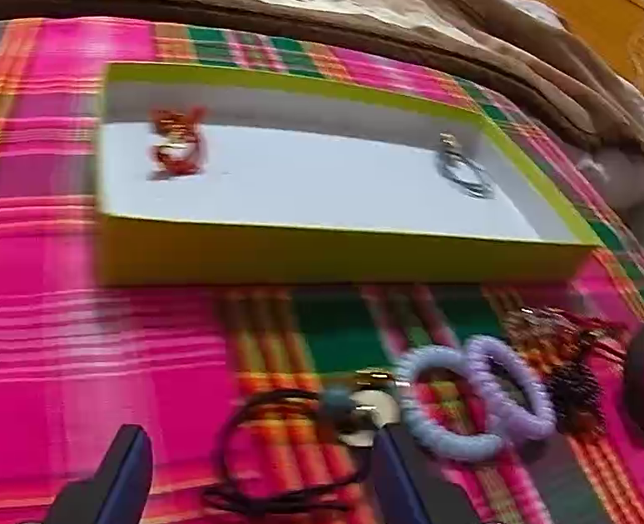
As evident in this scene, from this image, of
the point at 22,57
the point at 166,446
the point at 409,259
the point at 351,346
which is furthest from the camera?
the point at 22,57

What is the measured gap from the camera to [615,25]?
1.31m

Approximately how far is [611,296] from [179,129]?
0.985 ft

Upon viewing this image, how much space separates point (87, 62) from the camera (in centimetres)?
32.3

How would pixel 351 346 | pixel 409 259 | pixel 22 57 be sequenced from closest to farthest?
pixel 351 346 → pixel 409 259 → pixel 22 57

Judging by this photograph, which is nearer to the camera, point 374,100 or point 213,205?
point 213,205

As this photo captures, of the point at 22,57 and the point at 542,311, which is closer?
the point at 542,311

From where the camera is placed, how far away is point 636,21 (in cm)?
123.7

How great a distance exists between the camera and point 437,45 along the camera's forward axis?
0.67 metres

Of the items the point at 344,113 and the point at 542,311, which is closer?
the point at 542,311

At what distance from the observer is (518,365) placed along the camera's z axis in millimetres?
220

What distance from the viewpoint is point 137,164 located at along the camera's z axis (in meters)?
0.24

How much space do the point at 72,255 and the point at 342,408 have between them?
0.12 meters

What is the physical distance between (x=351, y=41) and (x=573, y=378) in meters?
0.53

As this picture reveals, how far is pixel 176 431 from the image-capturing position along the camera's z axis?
0.498 feet

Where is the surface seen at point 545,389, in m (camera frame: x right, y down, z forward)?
(0.105, 0.056, 0.217)

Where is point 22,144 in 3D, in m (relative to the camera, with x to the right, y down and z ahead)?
(-0.155, -0.066, 0.233)

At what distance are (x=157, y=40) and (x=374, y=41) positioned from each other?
33.5 centimetres

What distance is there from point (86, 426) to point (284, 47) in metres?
0.40

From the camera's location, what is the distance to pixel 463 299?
0.828ft

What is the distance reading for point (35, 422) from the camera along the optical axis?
5.32 inches

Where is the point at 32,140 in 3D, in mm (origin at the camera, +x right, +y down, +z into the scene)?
(-153, -69, 238)

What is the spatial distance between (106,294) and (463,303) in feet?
0.55
